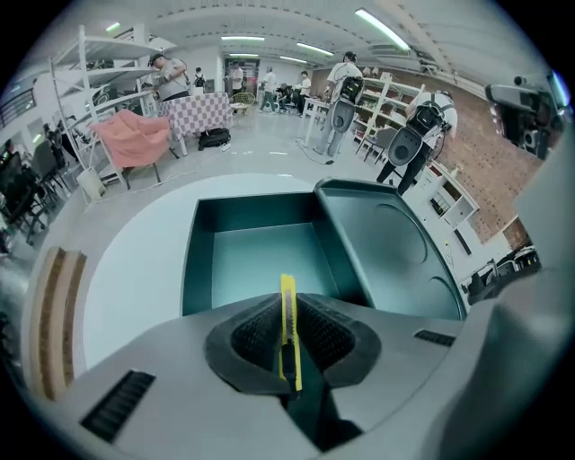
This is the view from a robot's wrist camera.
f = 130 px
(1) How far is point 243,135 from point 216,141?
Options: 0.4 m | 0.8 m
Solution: 0.8 m
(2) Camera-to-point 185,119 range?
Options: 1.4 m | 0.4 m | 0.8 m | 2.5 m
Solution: 1.4 m
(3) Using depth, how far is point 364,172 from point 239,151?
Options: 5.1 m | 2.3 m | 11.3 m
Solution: 2.3 m
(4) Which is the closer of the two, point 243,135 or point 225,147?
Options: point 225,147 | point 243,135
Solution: point 225,147
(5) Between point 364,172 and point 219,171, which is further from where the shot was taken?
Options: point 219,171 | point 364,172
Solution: point 364,172
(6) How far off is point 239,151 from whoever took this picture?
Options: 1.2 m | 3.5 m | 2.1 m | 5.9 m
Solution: 2.1 m
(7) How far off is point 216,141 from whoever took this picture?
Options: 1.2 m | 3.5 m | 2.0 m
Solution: 2.0 m
